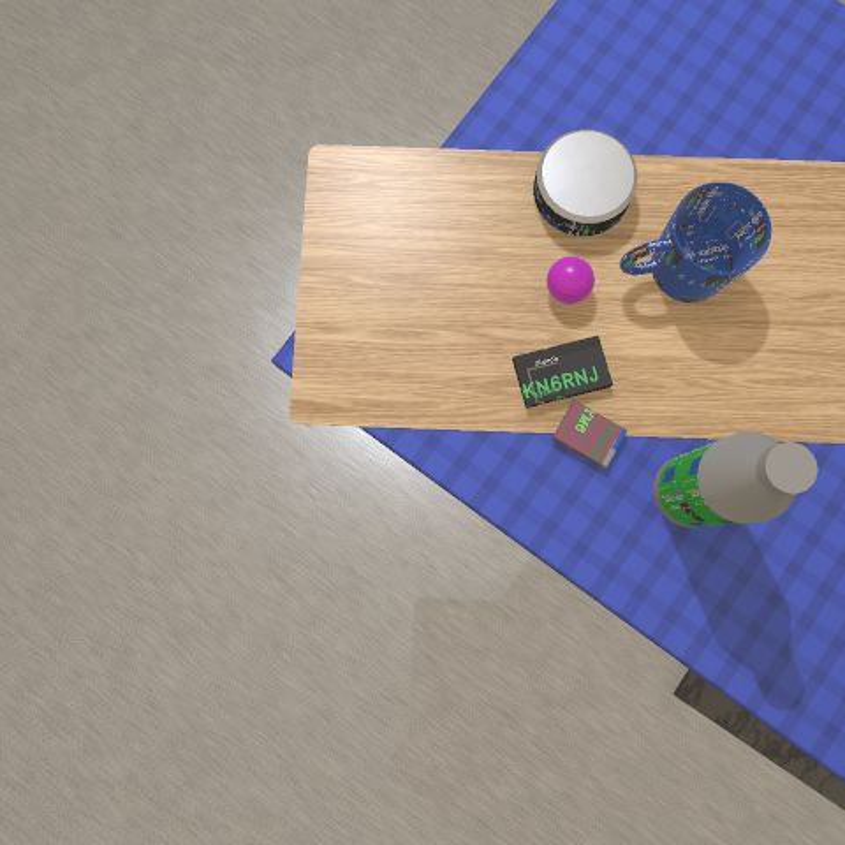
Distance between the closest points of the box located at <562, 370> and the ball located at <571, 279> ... 3.0cm
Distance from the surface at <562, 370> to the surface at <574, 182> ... 15.8cm
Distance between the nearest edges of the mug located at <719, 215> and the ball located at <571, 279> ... 2.1cm
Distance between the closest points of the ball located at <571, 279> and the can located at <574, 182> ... 2.7cm
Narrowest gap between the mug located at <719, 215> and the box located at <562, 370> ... 5.5cm
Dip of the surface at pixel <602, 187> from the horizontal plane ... 0°
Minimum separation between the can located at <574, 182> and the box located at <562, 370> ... 9.1cm
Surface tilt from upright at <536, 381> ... 90°
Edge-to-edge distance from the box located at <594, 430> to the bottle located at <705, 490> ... 3.9cm
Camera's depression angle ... 80°
